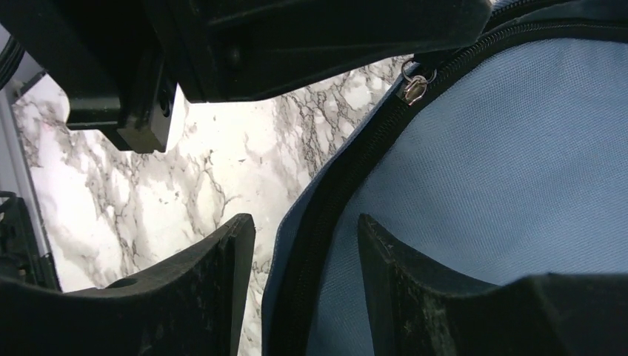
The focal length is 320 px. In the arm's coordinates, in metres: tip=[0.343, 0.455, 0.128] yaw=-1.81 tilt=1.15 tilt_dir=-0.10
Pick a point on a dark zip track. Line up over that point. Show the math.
Dark zip track: at (334, 193)
Where the gripper would land: (304, 221)
Gap right in the picture ≈ 0.014 m
Gap up in the picture ≈ 0.013 m
Picture right, in the arm's axes = (cos(yaw), sin(yaw)) = (cos(-1.81), sin(-1.81)) = (-0.237, -0.972)
Picture up, in the arm's axes = (-sin(yaw), cos(yaw)) = (0.972, -0.237)
Move = gap right * picture right + gap up * picture up = 0.014 * (-0.237, -0.972) + 0.013 * (0.972, -0.237) = (0.009, -0.017) m
Target = tip + move = (0.343, 0.455) + (0.009, -0.017) = (0.352, 0.438) m
Length of the move = sqrt(0.009^2 + (-0.017)^2) = 0.019 m
Already lined up (within 0.02 m)? 0.019 < 0.02, so yes
